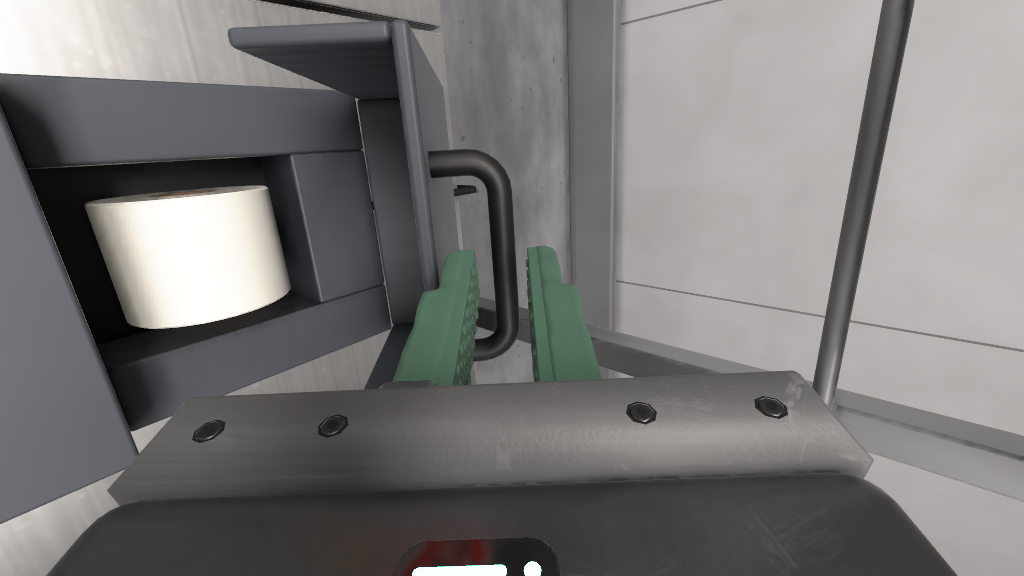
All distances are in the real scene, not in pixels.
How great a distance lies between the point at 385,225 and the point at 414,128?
0.168m

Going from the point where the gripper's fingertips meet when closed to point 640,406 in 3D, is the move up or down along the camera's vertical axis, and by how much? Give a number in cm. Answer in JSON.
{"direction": "down", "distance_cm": 2.6}

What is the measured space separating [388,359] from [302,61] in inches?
6.79

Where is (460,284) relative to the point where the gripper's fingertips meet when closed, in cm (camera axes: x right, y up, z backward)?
(-1.3, -0.5, 2.7)

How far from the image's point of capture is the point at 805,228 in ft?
5.269

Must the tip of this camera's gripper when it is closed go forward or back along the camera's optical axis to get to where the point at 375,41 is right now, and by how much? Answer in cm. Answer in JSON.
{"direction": "back", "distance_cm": 2.6}

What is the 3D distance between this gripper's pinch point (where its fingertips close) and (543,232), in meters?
1.949

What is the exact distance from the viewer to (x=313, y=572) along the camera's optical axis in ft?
0.166

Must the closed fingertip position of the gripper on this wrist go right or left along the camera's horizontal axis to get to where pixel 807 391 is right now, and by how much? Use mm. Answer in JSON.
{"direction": "right", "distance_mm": 53}

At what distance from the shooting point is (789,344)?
175.0 centimetres

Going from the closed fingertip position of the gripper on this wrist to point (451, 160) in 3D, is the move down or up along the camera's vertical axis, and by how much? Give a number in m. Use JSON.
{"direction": "up", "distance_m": 0.041}

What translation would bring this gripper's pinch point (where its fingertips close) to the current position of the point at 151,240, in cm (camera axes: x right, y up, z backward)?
(-16.4, 1.6, -3.7)

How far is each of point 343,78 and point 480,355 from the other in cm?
14.2

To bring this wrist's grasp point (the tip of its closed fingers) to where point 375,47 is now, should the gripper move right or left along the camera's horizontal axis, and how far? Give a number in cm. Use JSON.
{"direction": "left", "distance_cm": 4.2}

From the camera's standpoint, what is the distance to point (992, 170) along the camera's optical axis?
1.263 meters

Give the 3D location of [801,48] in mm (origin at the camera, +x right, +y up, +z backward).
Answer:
(987, 817, -1472)

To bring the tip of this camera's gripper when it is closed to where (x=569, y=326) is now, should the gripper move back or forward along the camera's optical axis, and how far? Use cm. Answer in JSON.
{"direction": "back", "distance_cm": 5.1}

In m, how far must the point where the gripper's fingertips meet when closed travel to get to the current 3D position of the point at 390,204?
0.166

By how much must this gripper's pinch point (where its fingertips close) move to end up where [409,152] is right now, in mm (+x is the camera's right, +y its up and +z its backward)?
(-32, 40, 16)

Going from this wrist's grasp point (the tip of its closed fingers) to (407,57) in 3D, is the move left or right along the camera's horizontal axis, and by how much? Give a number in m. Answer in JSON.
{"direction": "left", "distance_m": 0.030}
